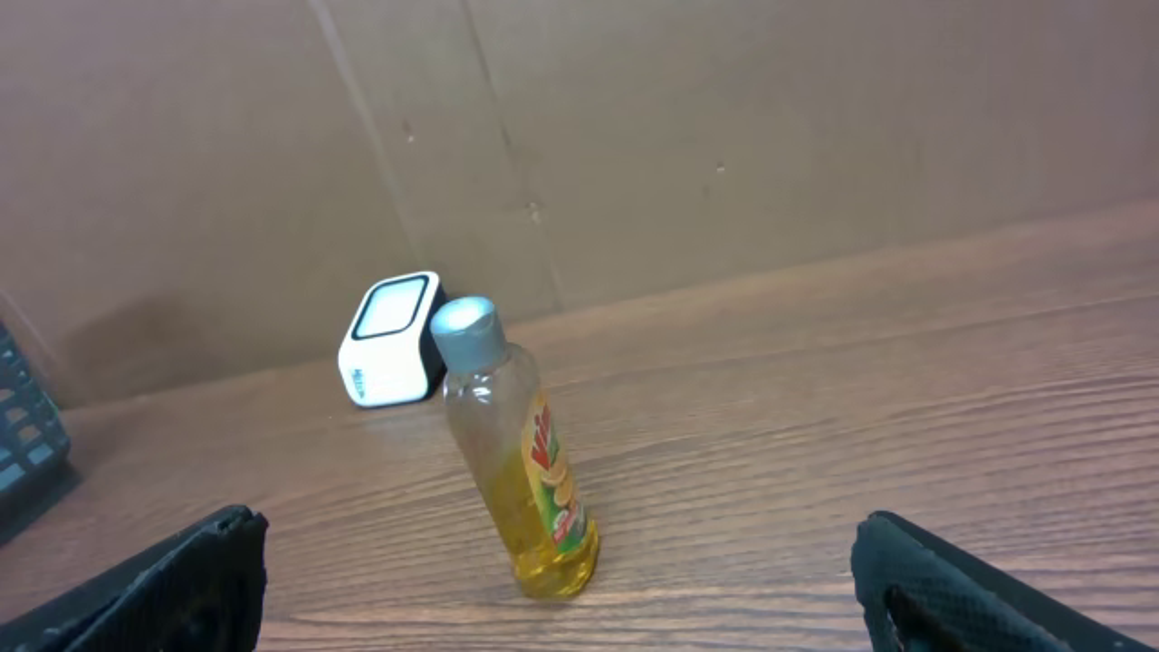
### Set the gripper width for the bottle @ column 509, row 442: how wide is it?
approx. 0.046 metres

